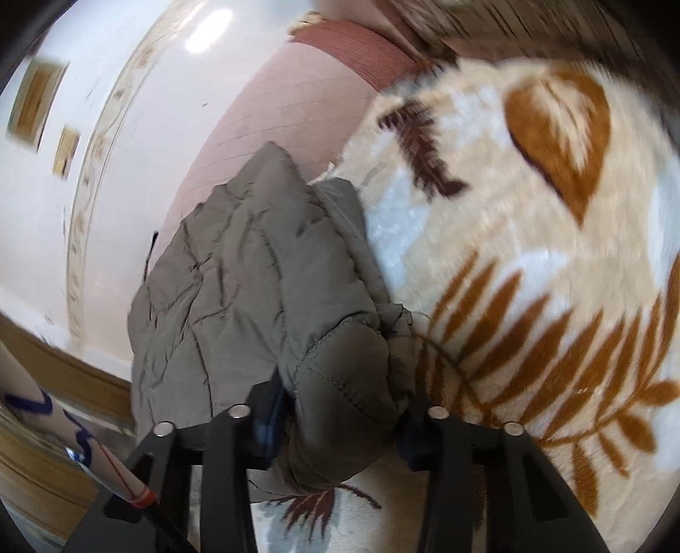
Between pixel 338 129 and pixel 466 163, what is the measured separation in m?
0.271

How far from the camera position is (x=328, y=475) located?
8.9 cm

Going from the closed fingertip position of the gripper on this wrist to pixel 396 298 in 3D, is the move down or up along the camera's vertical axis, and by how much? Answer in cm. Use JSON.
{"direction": "up", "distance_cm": 3.3}

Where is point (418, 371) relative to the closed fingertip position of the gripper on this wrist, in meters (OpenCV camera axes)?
(0.044, 0.007, 0.006)

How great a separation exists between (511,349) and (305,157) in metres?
0.392

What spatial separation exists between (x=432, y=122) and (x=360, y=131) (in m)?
0.154

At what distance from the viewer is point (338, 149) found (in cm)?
37.4

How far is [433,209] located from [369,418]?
14.2 centimetres

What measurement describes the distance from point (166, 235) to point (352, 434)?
0.570 metres

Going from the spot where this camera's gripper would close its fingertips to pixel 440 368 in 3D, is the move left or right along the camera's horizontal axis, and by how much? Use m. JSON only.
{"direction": "right", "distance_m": 0.054}

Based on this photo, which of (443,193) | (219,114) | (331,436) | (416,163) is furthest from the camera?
(219,114)

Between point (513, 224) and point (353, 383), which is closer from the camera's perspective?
point (353, 383)

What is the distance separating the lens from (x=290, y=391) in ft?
0.328

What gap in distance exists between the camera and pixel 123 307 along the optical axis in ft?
2.759

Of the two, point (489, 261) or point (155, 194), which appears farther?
point (155, 194)

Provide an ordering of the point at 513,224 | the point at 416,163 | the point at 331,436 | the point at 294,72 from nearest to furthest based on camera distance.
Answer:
1. the point at 331,436
2. the point at 513,224
3. the point at 416,163
4. the point at 294,72

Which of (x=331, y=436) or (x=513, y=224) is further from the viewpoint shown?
(x=513, y=224)

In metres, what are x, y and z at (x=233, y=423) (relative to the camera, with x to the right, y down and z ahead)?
(-0.033, 0.041, 0.071)

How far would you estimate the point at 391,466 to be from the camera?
12.3 centimetres

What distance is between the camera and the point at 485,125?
150 mm

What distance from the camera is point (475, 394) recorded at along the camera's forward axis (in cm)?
10.6

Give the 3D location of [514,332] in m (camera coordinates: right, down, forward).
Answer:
(0.084, 0.018, 0.101)

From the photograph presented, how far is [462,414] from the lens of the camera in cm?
10.5

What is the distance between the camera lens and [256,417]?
0.259 ft

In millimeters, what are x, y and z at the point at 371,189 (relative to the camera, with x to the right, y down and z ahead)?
(34, -100, 237)

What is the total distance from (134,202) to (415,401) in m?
0.895

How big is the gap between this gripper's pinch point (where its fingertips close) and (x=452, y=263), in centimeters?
8.7
